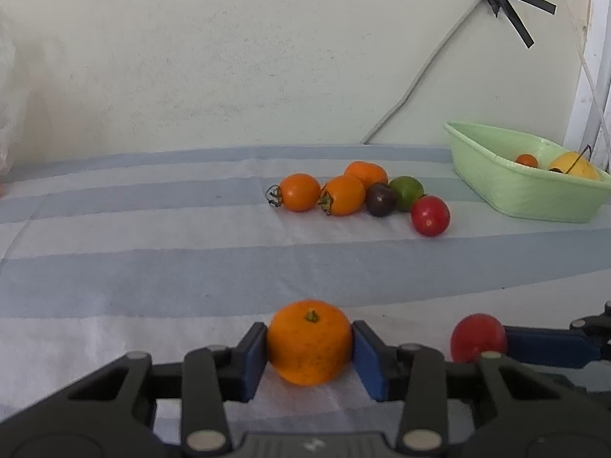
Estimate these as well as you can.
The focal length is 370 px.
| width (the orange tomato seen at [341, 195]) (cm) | 3.2 |
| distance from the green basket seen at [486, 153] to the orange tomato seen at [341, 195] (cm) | 13.9 |
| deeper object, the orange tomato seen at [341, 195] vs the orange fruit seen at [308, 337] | orange tomato |
